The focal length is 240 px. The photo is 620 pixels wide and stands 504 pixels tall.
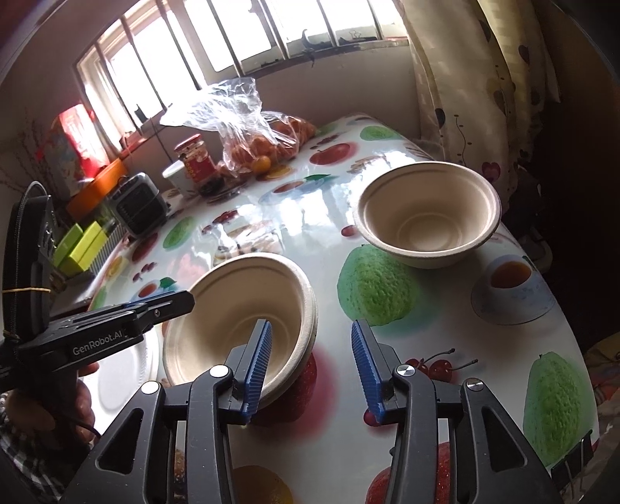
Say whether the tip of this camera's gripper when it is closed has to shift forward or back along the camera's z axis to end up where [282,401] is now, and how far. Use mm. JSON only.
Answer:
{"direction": "forward", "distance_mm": 30}

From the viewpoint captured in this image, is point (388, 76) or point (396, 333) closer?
point (396, 333)

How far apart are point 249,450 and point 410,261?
0.189m

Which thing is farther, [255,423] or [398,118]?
[398,118]

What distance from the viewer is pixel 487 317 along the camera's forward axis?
14.3cm

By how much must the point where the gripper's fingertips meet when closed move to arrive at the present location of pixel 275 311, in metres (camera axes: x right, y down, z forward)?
(-0.028, 0.003, 0.061)

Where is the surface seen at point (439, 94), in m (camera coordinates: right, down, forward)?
(0.257, -0.335, 0.332)

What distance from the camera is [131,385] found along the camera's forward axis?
19.7cm

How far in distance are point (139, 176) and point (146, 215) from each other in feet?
0.307

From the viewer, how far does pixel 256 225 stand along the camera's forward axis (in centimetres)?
33.1

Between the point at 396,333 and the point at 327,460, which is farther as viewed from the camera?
the point at 396,333

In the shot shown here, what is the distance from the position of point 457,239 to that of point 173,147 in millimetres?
843

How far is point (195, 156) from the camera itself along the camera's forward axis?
1.359 ft

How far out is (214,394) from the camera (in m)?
0.065

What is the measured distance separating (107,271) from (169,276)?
31.9cm

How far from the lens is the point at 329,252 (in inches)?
9.82

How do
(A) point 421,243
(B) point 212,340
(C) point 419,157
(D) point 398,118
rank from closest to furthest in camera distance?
(B) point 212,340, (A) point 421,243, (C) point 419,157, (D) point 398,118

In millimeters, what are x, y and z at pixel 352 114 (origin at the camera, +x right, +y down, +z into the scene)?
(114, -396, 541)

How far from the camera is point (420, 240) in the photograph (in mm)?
211

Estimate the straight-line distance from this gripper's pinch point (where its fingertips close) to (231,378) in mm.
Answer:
62

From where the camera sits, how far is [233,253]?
304 mm

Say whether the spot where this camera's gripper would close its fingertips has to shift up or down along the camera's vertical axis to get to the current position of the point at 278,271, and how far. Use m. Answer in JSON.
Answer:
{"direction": "up", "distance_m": 0.030}

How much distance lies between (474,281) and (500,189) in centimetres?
35.1

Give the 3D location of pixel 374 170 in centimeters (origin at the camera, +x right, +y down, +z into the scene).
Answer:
(9.7, -13.8, 32.5)

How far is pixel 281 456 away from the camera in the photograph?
12.9 cm

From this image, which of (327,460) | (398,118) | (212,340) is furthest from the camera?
(398,118)

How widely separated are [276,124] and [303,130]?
0.220ft
